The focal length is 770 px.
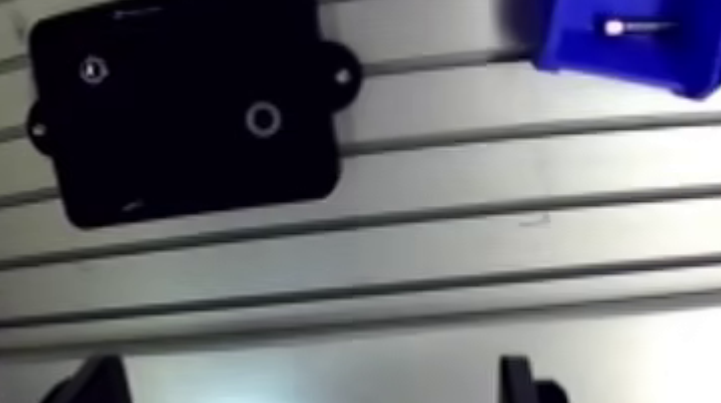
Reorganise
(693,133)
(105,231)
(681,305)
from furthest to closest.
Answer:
(105,231)
(681,305)
(693,133)

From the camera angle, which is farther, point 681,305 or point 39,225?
point 39,225

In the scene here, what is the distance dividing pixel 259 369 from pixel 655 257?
292 millimetres

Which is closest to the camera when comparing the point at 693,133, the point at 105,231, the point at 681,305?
the point at 693,133

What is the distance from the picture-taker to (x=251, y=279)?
1.765 feet

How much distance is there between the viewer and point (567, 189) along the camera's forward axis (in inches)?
19.16

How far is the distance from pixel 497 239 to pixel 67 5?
0.338 metres

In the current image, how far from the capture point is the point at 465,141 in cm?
49.1

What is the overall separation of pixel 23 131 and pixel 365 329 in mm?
293

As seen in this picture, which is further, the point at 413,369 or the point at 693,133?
the point at 413,369

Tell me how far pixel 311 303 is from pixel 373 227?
7.3 centimetres

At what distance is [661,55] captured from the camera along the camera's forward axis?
1.443 ft

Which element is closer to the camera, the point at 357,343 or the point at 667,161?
the point at 667,161

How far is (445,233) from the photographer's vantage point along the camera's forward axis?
50.9 centimetres

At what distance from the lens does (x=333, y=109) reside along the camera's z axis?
480 millimetres

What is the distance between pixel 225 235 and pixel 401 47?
0.586 feet

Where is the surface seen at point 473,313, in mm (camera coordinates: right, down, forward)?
(78, 77, 522)

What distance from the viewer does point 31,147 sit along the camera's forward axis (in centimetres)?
53.0

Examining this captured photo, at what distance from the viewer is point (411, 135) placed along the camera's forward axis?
49.1cm

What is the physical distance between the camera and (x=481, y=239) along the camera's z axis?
507 millimetres

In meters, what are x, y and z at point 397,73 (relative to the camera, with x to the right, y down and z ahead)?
(0.023, -0.081, 0.482)

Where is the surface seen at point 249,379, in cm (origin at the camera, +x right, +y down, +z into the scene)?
(-8.3, 12.9, 55.1)
